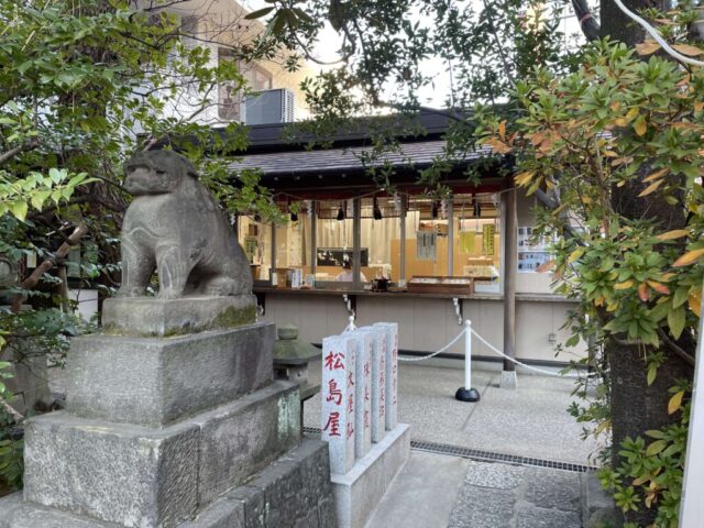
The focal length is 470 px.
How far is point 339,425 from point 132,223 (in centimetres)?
209

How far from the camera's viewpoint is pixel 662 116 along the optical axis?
82.6 inches

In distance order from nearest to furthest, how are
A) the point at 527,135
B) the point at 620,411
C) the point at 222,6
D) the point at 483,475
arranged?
1. the point at 527,135
2. the point at 620,411
3. the point at 483,475
4. the point at 222,6

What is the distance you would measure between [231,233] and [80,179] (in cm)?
141

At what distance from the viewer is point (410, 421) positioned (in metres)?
6.15

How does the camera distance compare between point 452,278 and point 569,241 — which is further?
point 452,278

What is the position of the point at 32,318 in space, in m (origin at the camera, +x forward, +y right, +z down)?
(3.63, -2.45, 0.42)

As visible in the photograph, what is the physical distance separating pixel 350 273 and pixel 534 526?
690cm

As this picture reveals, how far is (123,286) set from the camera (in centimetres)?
277

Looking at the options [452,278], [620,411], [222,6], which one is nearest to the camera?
[620,411]

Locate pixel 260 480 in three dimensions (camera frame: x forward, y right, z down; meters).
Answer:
(2.86, -0.55, 1.30)

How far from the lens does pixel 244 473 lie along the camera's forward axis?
2826 mm

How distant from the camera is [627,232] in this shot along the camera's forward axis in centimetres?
205

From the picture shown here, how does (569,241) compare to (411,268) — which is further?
(411,268)

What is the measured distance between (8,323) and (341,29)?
12.8 feet

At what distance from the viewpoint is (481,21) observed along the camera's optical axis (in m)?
4.31

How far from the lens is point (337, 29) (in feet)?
15.3

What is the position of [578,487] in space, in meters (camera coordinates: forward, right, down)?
(4.14, 1.97, 1.95)

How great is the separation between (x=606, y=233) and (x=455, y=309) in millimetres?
6715

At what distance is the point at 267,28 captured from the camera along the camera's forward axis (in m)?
3.26

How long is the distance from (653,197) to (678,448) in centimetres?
136

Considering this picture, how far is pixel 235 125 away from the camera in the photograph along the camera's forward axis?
4.66m

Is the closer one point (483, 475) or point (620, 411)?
point (620, 411)
